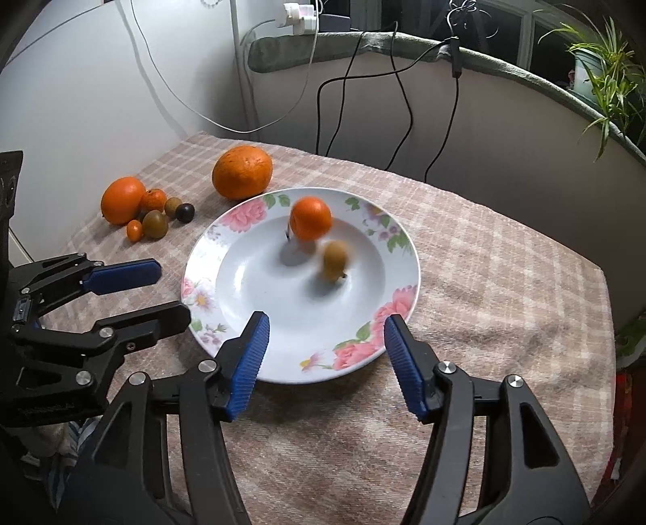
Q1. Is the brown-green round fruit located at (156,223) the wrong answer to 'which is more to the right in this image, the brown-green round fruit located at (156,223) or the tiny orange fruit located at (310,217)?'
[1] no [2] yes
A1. [2]

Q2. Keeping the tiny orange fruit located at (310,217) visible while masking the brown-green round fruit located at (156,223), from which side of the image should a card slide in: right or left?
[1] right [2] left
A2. [2]

